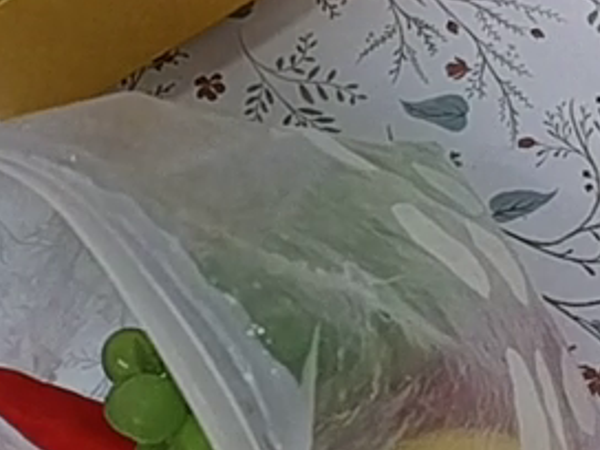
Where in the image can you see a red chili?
(51, 424)

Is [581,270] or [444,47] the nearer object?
[581,270]

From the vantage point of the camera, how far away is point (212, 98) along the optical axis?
38.7 centimetres

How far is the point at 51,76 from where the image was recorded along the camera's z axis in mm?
351

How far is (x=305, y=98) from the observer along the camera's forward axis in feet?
1.241

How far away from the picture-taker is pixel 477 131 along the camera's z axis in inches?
13.98

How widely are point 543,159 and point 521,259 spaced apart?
50mm

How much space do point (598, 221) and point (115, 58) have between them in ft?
0.817

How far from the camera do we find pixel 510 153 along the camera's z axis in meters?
0.349

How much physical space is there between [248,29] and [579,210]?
19.7 cm

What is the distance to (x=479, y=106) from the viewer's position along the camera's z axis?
35.9cm

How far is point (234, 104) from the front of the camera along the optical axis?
0.384 metres

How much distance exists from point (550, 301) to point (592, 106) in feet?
0.323

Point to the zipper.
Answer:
(175, 296)

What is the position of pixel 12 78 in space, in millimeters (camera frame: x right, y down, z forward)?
(-138, -69, 338)

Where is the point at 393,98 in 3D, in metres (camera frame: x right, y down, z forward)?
(0.047, -0.063, 0.368)

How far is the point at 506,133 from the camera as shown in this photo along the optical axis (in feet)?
1.154
